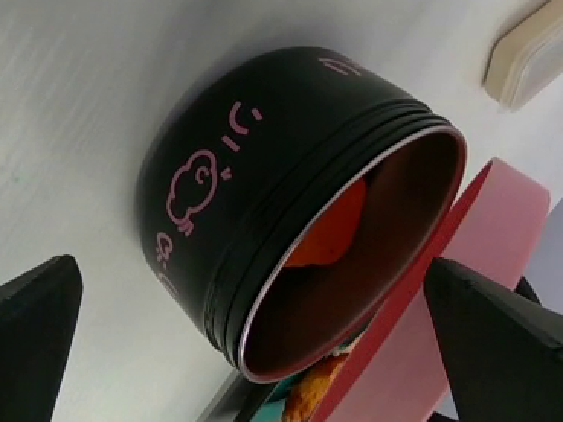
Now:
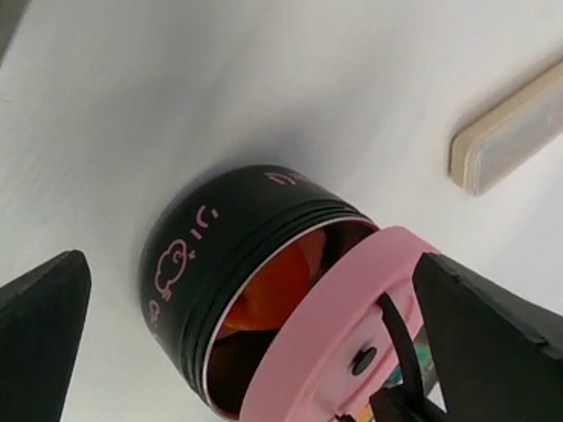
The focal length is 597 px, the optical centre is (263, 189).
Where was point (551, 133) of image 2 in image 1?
out of view
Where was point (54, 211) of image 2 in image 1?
[44, 161]
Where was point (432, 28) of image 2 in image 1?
out of view
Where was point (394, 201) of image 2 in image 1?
hidden
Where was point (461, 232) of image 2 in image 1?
[480, 143]
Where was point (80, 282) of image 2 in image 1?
on the gripper
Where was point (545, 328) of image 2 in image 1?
on the gripper
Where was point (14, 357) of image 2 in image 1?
on the gripper
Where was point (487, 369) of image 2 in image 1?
on the gripper
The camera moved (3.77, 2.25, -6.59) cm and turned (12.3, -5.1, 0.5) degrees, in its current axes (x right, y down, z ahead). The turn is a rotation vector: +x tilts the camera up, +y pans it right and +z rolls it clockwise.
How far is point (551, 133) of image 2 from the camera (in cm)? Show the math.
In image 1: out of view, so can't triangulate
Depth by eye ≈ 44.9 cm
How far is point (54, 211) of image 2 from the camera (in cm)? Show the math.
In image 1: (44, 161)
Lens distortion: small
Without the rotation = (44, 161) rotated by (-12.3, 5.1, -0.5) degrees = (101, 291)
Parallax in y = 291 - 211 = 80 px
Pixels from centre = 291 - 189 = 102 px
Depth = (focal length × move down - pixels from centre × move ahead) / parallax = (597 × 2.25 - 102 × (-6.59)) / 80 = (1343.25 - (-672.18)) / 80 = 2015.43 / 80 = 25.2 cm
